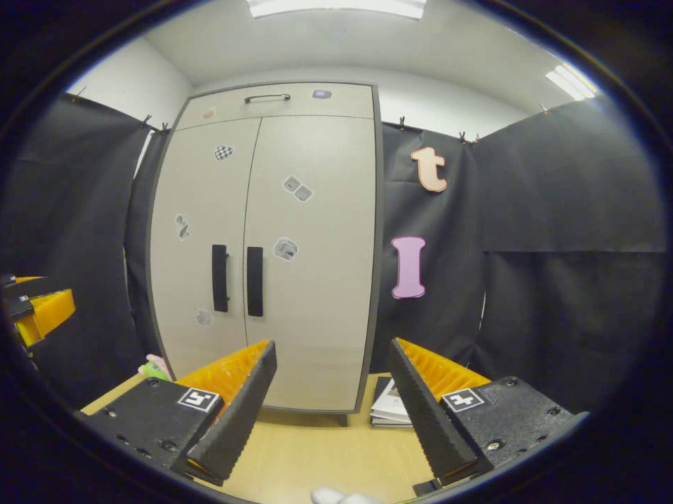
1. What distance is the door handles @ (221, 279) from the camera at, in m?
0.381 meters
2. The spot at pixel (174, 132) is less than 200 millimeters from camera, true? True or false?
False
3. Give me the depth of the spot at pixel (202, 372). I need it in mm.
90 millimeters
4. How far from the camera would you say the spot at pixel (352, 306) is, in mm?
425 millimeters
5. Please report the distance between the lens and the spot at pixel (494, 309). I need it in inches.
36.8 inches
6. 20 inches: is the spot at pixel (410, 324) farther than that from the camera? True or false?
True
